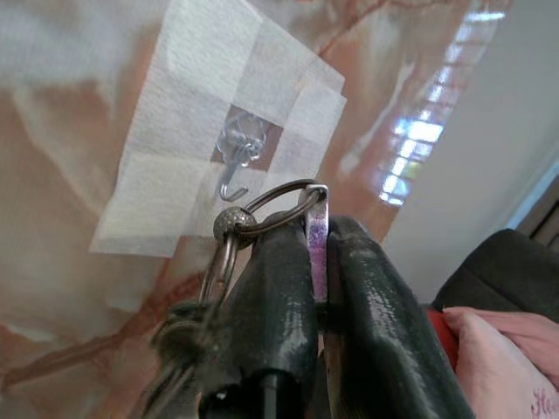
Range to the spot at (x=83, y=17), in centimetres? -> Around 10 cm.
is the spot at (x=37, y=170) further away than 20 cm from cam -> No.
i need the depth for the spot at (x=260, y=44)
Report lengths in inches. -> Around 5 in.
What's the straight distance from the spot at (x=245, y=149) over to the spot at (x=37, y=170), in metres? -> Around 0.08 m.
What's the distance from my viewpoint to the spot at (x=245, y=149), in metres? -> Around 0.15 m.
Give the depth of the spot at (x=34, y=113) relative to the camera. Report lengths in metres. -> Around 0.10 m.
